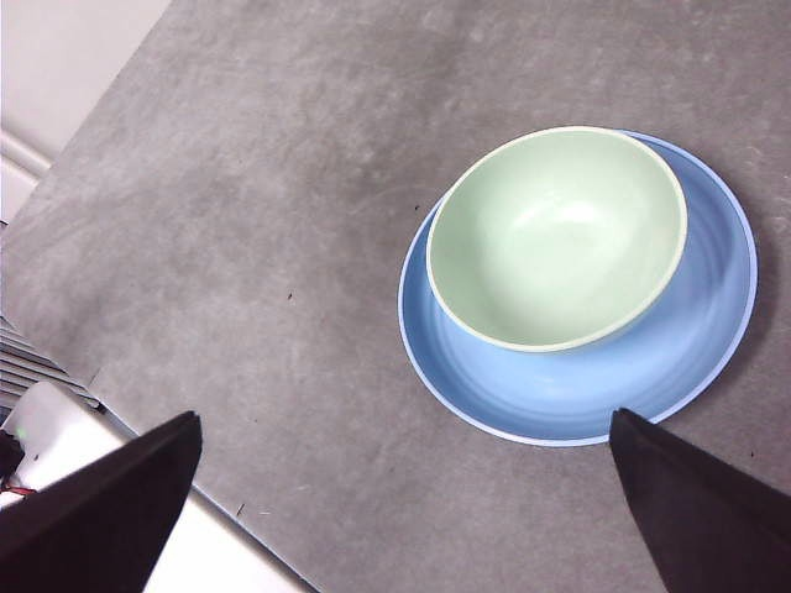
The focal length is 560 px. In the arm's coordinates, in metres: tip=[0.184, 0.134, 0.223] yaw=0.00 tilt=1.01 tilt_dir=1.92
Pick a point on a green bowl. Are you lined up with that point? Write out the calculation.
Green bowl: at (556, 239)
Where the gripper would land, going straight down: (598, 545)
Error right in the image ~ 0.005 m, ignoring height (the point only appears left of the landing spot because of the viewpoint)
Error up in the image ~ 0.180 m
Image right, in the arm's axes = (cos(yaw), sin(yaw)) = (cos(0.00), sin(0.00)) = (1.000, 0.000)
Image up, in the arm's axes = (-sin(yaw), cos(yaw)) = (0.000, 1.000)
Move = error right * image right + error up * image up = 0.005 * (1.000, 0.000) + 0.180 * (0.000, 1.000) = (0.005, 0.180) m
Target = tip + move = (0.184, 0.134) + (0.005, 0.180) = (0.189, 0.314) m
Distance to move = sqrt(0.005**2 + 0.180**2) = 0.180 m
Lined up (within 0.02 m)? 0.180 >= 0.02, so no
